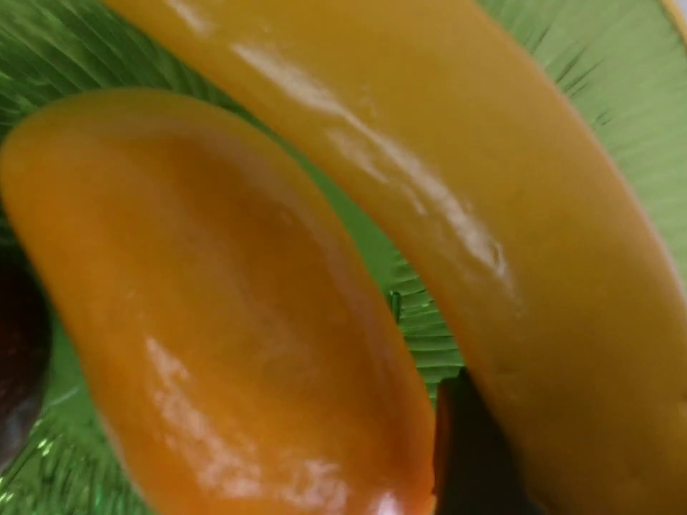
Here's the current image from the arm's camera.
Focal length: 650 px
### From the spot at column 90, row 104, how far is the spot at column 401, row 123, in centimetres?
7.3

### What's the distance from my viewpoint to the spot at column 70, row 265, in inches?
4.3

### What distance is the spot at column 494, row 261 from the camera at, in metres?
0.071

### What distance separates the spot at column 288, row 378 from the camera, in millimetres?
103

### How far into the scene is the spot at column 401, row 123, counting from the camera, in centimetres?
6.7

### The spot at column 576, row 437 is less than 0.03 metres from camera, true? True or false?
false

